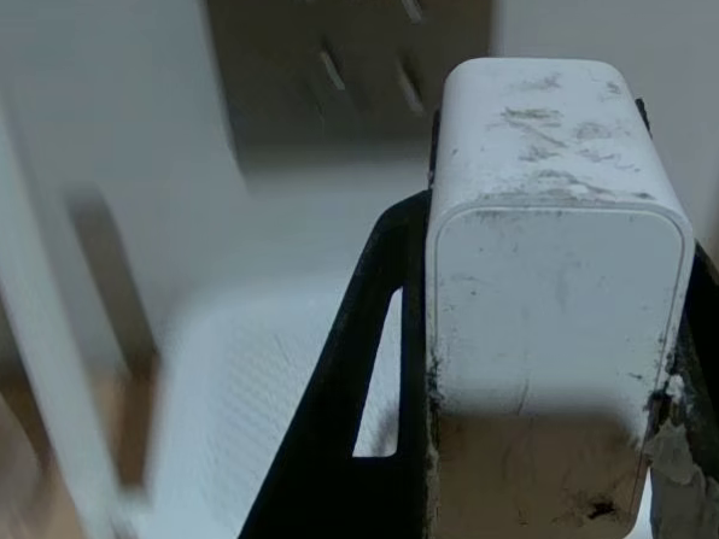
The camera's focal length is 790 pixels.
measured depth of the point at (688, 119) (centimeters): 29
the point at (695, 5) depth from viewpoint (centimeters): 26
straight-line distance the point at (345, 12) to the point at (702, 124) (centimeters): 15
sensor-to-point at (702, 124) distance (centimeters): 29
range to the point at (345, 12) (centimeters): 25
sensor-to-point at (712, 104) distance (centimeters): 29
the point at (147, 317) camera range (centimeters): 33
